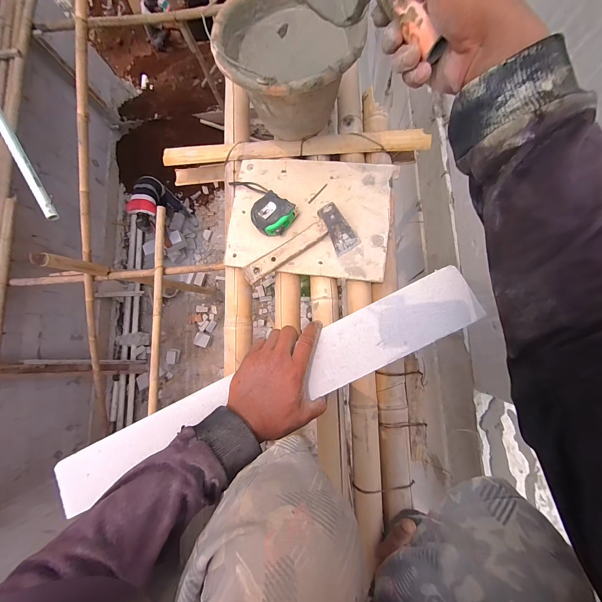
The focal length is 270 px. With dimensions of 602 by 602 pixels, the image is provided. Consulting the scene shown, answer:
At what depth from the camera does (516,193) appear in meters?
0.211

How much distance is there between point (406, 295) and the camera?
0.334 m

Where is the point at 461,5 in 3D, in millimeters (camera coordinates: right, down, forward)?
(115, -212, 194)

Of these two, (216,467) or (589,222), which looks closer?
(589,222)

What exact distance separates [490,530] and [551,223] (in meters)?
0.228

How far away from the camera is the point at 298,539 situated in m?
0.181

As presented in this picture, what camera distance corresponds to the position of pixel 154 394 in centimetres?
225.6

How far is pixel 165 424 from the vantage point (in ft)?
1.180

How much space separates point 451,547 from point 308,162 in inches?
24.47

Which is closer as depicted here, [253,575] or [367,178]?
[253,575]

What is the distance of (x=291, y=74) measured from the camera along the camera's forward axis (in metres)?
0.491

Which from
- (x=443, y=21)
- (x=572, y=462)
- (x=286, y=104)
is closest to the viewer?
(x=572, y=462)

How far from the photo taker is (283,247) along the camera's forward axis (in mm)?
537

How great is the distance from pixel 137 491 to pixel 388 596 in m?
0.240

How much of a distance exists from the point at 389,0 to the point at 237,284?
46.1 centimetres

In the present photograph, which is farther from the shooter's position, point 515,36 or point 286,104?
point 286,104

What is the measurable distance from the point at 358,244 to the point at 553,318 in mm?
366

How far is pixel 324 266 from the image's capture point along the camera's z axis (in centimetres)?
54.2

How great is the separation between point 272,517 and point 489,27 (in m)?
0.379

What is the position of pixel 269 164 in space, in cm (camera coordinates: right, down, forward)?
(-6.8, -29.7, 58.9)

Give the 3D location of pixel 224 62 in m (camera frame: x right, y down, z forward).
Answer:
(-0.123, -0.385, 0.436)

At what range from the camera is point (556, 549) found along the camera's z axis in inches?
7.56

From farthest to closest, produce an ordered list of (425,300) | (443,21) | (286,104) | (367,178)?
1. (367,178)
2. (286,104)
3. (425,300)
4. (443,21)
